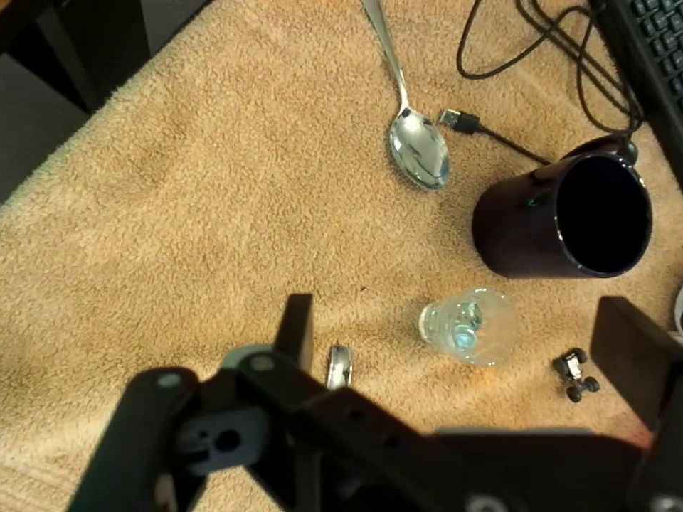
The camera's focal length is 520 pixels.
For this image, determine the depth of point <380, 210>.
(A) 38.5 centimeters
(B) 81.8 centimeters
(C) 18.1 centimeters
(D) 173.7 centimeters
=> A
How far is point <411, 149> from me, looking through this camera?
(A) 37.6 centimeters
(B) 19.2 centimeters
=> A
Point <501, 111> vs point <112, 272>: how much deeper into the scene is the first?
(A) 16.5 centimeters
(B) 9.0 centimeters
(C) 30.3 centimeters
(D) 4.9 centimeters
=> B
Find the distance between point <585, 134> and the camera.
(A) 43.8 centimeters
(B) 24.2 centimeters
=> A
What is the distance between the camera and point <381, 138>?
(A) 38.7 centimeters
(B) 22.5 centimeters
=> A
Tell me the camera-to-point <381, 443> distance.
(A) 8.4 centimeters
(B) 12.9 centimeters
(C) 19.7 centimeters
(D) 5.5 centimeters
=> A
